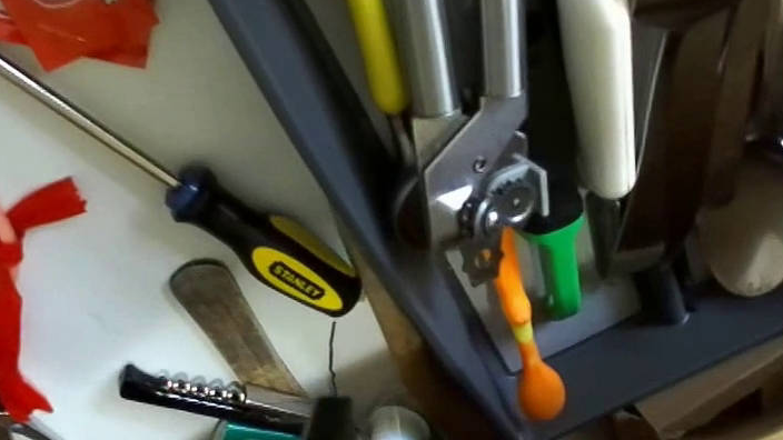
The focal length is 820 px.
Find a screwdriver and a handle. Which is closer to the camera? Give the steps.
Screwdriver: pixel (291, 262), depth ~ 35.6 cm
Handle: pixel (593, 12), depth ~ 27.3 cm
Depths: 27.3 < 35.6
Answer: handle
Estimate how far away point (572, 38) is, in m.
0.284
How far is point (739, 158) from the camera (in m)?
0.361
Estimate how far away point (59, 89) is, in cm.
29.7
